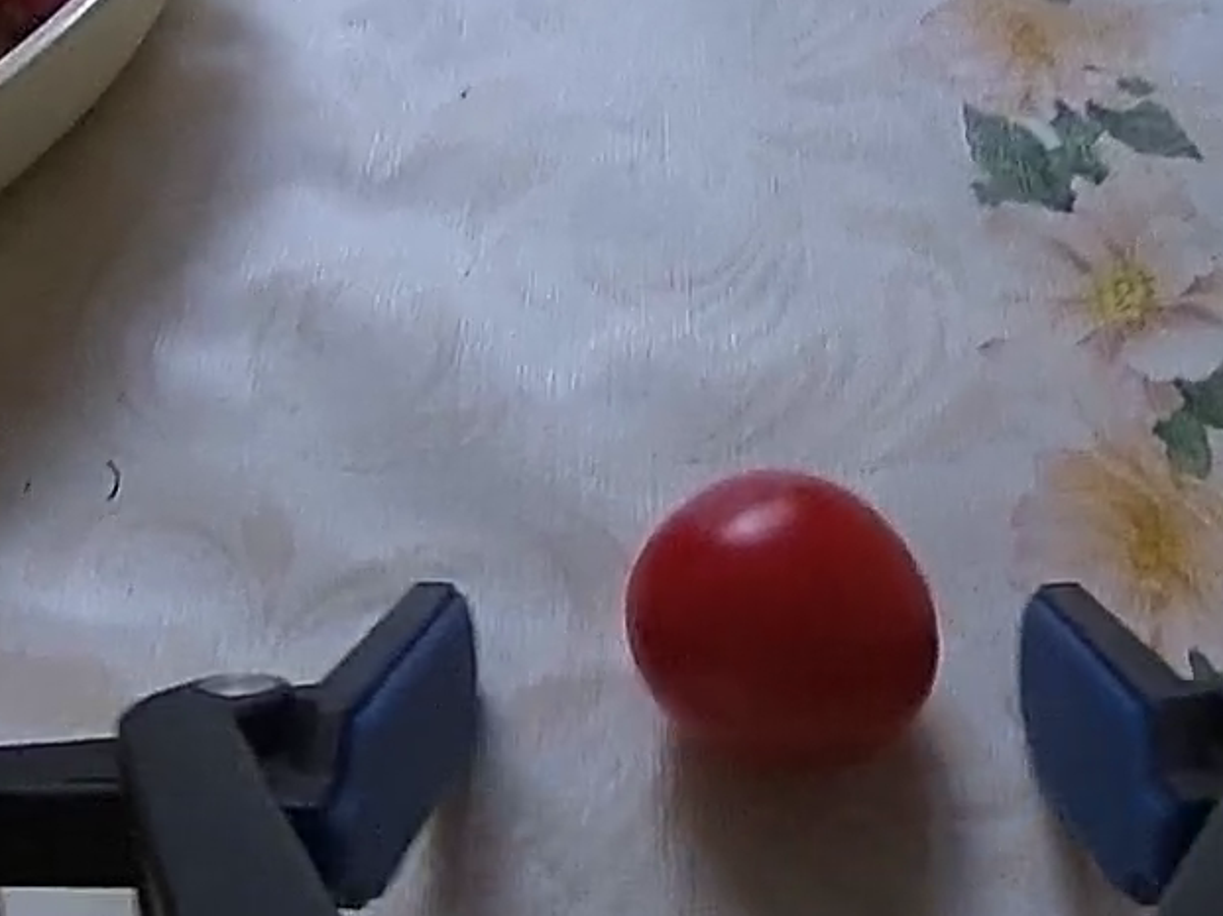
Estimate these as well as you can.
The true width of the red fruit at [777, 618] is 1.1 inches.
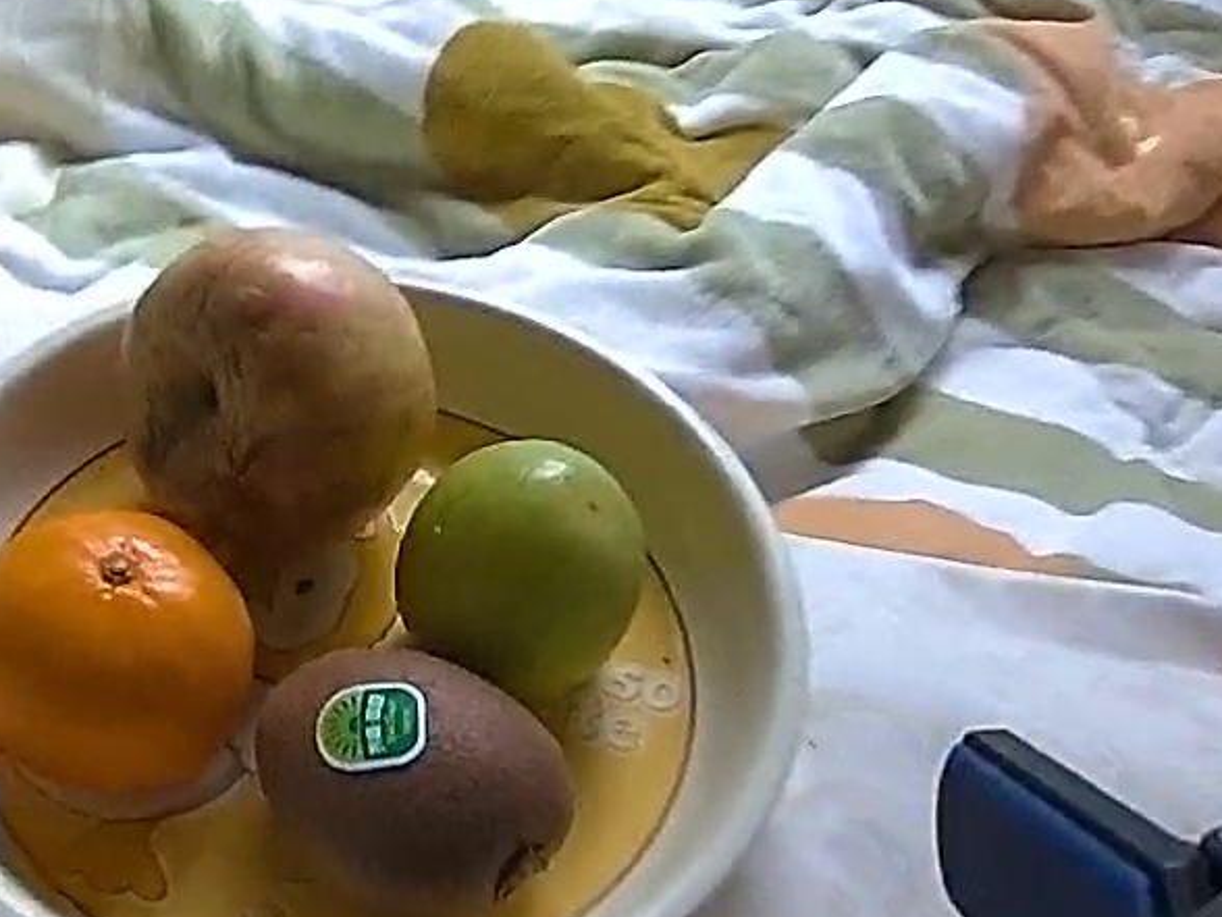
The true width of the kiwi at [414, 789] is 2.3 inches.
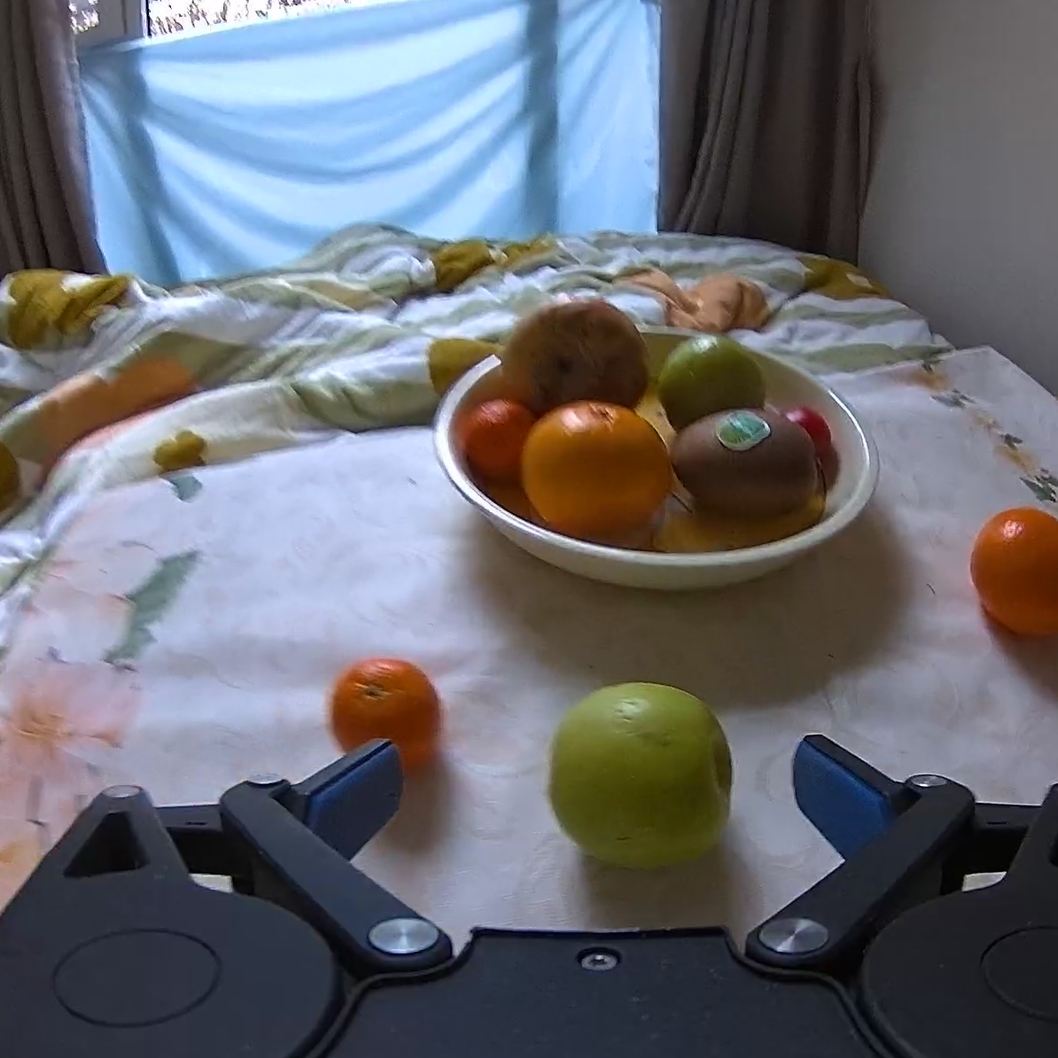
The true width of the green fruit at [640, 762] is 1.9 inches.
